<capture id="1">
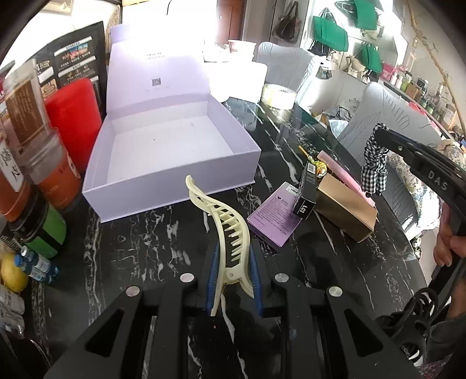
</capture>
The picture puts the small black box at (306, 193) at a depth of 0.187 m.
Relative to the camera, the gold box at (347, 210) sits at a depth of 0.196 m.
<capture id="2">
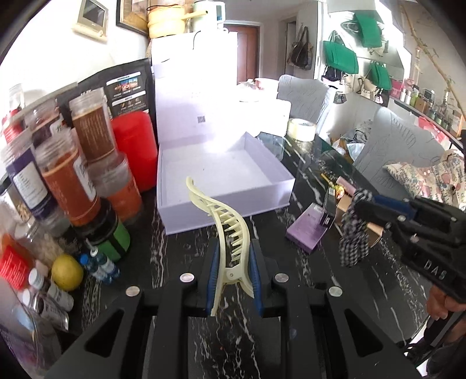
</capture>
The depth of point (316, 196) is 0.339 m.
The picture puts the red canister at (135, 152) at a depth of 0.284 m.
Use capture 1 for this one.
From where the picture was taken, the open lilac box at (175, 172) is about 0.186 m away.
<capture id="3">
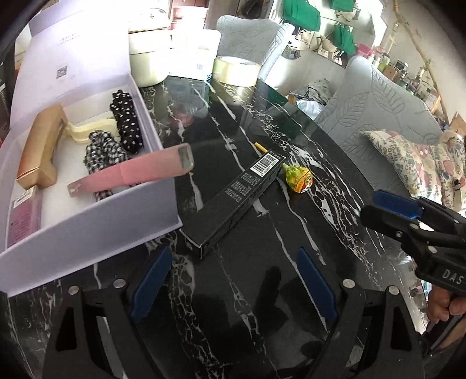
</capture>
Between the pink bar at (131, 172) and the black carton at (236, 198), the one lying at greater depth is the black carton.
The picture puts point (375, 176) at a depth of 0.326 m.
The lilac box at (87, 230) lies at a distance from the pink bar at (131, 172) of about 0.044 m.
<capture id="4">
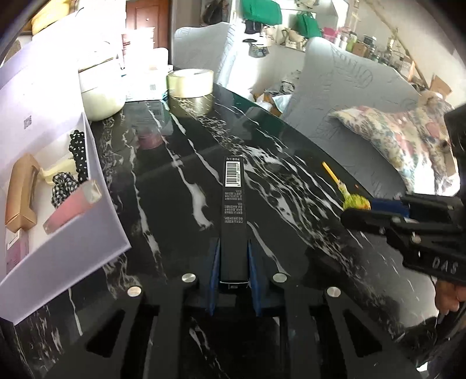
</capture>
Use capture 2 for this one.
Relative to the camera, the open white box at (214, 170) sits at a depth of 0.395 m.
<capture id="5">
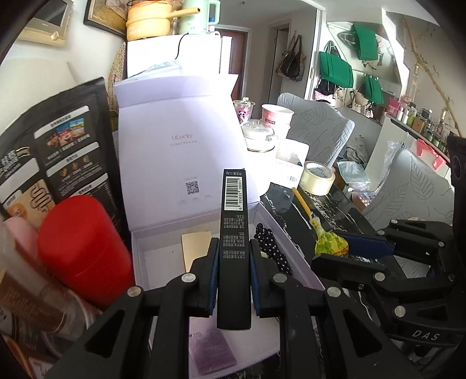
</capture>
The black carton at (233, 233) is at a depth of 0.110 m.
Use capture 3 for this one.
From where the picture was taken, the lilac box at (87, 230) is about 0.075 m away.
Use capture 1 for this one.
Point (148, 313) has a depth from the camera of 0.062 m.
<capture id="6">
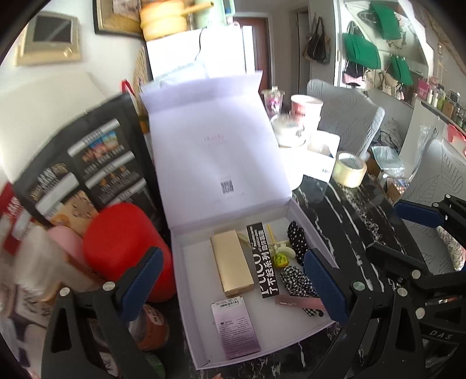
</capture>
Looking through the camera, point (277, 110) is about 0.655 m away.
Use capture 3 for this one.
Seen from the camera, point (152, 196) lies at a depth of 0.090 m.
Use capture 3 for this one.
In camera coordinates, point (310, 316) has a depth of 0.108 m.
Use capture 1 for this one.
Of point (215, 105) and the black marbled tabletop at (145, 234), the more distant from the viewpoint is point (215, 105).
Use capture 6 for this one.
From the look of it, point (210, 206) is 0.292 m from the camera.
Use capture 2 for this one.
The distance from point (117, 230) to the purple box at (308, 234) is 0.285 m.
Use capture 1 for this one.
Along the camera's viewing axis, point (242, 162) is 0.217 m out.
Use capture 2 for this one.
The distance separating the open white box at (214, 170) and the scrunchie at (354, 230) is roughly 0.312 m.
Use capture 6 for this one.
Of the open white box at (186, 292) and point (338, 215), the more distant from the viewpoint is point (338, 215).
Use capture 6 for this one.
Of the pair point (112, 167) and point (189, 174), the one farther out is point (189, 174).
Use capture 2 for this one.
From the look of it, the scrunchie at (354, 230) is 0.145 m from the camera.
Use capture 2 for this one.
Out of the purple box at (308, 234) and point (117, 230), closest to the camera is point (117, 230).
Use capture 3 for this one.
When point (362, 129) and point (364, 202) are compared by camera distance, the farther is point (362, 129).
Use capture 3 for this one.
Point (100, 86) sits 0.162 m from the camera.
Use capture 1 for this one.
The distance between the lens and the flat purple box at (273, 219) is 0.202 m.
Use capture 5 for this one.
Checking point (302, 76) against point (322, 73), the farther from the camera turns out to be point (302, 76).
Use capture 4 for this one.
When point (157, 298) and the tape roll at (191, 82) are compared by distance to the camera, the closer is point (157, 298).
